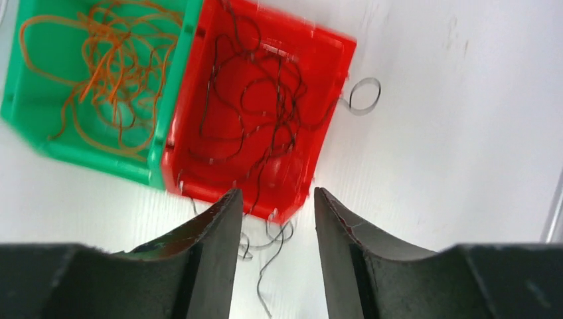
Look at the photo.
The nearer to the camera, of the surface at (x=337, y=90) and the surface at (x=242, y=294), is the surface at (x=337, y=90).
The nearer to the camera, of the surface at (x=242, y=26) and the surface at (x=240, y=106), is the surface at (x=242, y=26).
The nearer to the camera, of the surface at (x=279, y=248) and the surface at (x=414, y=272), is the surface at (x=414, y=272).
From the lens, the surface at (x=286, y=44) is about 10.3 inches away.
A straight line from the surface at (x=279, y=248) to the surface at (x=242, y=294) would be 2.8 inches long.
